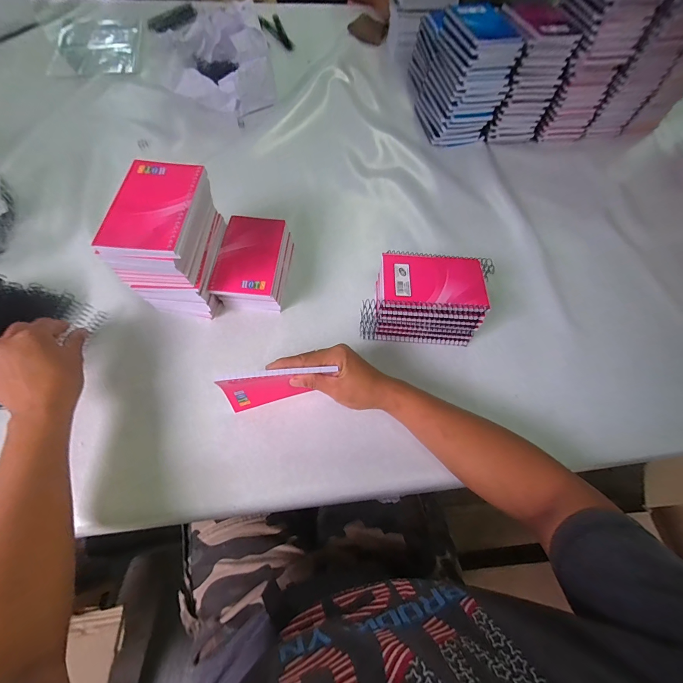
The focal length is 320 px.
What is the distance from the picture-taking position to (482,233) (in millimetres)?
541

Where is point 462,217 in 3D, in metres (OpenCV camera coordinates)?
(0.212, -0.219, 0.565)

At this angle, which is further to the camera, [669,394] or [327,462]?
[669,394]

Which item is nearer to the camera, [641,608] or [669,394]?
[641,608]

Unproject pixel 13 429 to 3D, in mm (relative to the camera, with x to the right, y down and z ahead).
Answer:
(-300, 80, 294)

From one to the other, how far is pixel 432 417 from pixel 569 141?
70.4 centimetres

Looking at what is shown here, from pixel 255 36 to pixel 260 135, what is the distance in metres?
0.155

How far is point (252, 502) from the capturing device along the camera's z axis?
0.353 meters

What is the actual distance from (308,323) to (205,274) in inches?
5.81

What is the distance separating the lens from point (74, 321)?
16.51 inches

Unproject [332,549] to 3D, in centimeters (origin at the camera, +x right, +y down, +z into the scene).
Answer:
(-1.3, 28.1, 43.4)

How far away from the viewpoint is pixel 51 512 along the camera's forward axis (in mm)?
273

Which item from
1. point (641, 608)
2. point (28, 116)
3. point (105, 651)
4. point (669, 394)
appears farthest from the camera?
point (28, 116)

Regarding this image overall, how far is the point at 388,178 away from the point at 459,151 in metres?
0.154

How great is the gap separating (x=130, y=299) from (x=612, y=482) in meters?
0.993

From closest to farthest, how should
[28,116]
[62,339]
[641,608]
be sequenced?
[641,608] < [62,339] < [28,116]

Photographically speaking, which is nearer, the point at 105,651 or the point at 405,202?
the point at 105,651

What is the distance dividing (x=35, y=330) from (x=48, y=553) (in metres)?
0.209

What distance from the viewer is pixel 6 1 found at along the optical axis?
701mm

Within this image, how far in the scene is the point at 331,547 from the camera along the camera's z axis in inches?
17.20

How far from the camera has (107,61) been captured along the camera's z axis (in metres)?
0.727

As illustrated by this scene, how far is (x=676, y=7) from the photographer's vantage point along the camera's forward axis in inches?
19.81

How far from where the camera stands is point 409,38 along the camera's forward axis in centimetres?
73.4
